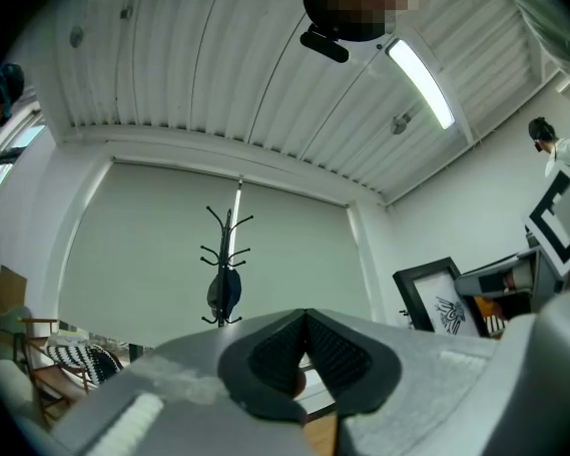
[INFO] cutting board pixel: no cutting board in this image
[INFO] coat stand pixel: (224, 264)
